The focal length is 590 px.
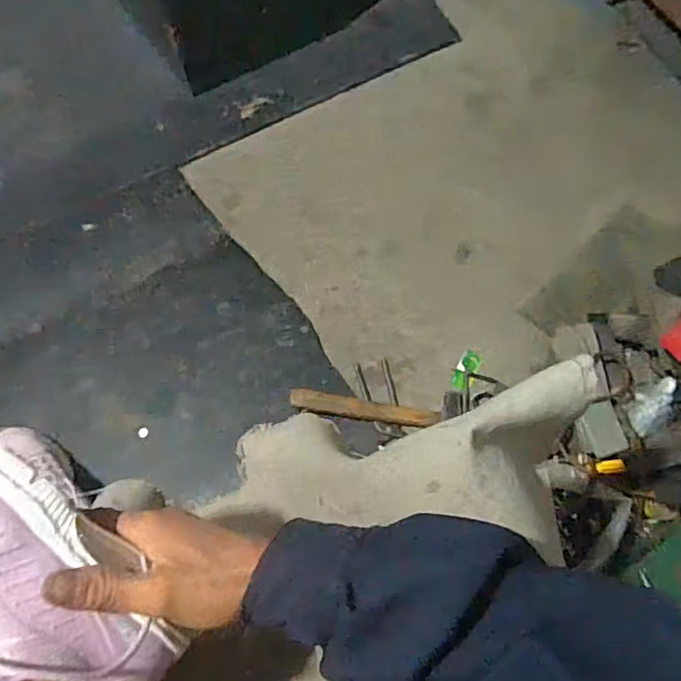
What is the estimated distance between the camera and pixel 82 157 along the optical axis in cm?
113.7

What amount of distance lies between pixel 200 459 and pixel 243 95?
64.1cm

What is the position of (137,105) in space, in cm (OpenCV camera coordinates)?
(-36.8, -42.3, 118.2)

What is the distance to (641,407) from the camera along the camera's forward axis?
80.2cm

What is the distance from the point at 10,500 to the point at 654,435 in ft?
2.495

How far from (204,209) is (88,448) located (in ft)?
1.386

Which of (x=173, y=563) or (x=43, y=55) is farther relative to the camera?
(x=43, y=55)

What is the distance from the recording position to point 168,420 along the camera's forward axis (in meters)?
0.848

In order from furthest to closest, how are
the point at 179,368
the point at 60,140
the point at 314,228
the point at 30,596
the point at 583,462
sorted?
the point at 60,140 > the point at 314,228 > the point at 179,368 > the point at 583,462 > the point at 30,596

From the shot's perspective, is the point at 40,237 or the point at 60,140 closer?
the point at 40,237

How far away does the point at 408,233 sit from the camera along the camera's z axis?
1027 mm

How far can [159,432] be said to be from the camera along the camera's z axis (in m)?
0.836

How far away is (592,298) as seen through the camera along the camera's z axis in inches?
36.73

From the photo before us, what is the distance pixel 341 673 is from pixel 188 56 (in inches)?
41.03

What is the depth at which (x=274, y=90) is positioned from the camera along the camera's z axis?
3.601 feet

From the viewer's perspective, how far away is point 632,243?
99.2 cm

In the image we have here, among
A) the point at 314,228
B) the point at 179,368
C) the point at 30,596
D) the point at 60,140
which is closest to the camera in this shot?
the point at 30,596

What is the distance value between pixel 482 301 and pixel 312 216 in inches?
12.58

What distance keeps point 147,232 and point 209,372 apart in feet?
0.840

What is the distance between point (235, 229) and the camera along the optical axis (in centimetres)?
99.5

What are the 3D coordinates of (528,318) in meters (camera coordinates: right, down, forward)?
(0.296, -0.030, 0.910)

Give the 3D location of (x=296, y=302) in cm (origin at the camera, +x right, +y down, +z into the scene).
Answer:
(-6.4, -5.3, 94.3)
